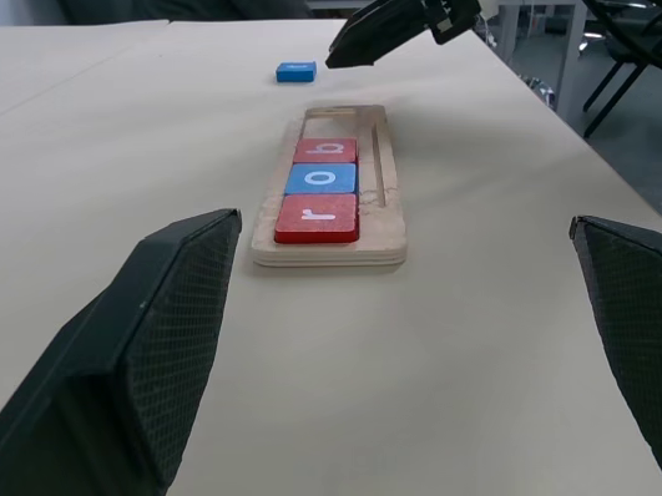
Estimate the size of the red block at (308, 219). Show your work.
Actual size ≈ 3.2 cm
Edge pixels: (278, 219), (358, 219)
Size in the image = 358 − 278 = 80 px
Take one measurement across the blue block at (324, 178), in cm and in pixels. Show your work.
Actual size ≈ 3.1 cm
Edge pixels: (288, 179), (355, 178)
Size in the image = √((355 − 288)² + (179 − 178)²) = 67 px
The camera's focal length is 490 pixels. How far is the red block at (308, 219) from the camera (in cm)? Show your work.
Distance from the camera = focal length × actual size ÷ size in the image = 490 × 3.2 ÷ 80 = 19.6 cm
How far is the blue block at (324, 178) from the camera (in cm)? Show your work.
Distance from the camera = focal length × actual size ÷ size in the image = 490 × 3.1 ÷ 67 = 22.7 cm
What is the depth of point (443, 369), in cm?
14.3
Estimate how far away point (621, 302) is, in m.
0.084
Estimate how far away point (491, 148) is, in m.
0.284
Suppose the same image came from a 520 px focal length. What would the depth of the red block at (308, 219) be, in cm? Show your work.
Distance from the camera = focal length × actual size ÷ size in the image = 520 × 3.2 ÷ 80 = 20.8 cm
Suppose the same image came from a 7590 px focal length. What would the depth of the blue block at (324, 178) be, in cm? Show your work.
Distance from the camera = focal length × actual size ÷ size in the image = 7590 × 3.1 ÷ 67 = 351.2 cm
